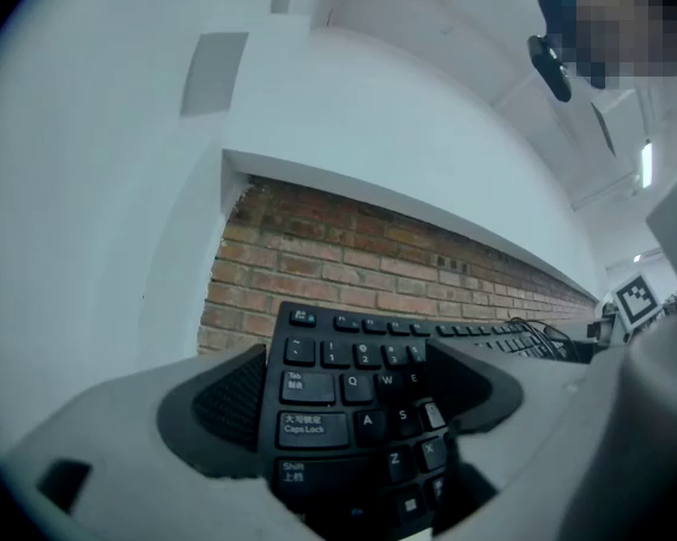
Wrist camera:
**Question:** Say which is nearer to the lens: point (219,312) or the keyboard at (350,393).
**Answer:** keyboard at (350,393)

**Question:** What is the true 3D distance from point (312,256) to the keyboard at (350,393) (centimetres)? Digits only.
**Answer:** 44.3

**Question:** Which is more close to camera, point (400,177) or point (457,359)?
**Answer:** point (457,359)

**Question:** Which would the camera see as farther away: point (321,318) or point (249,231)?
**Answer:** point (249,231)

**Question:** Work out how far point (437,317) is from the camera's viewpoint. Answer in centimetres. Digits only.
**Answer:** 56.3

